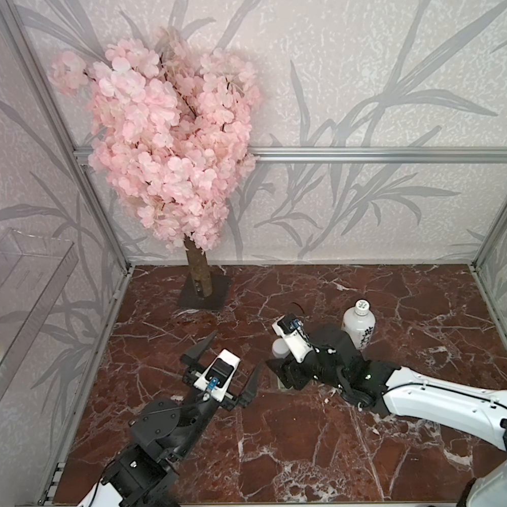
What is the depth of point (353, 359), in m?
0.636
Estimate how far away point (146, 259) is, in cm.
126.4
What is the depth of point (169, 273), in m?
1.216
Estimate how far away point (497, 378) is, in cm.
97.3
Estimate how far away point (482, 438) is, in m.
0.493
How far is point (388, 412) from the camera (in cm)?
60.1
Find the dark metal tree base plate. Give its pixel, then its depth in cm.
(189, 298), 113.5 cm
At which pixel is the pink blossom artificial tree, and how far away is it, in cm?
(187, 167), 65.0 cm
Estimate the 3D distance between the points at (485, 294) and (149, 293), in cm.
107.2
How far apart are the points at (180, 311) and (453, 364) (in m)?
0.782
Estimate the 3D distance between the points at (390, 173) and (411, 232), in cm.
23.7
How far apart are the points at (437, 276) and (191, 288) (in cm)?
77.5
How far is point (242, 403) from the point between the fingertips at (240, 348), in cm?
9.8
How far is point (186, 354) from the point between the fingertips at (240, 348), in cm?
10.3
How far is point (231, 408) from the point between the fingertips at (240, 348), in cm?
10.9
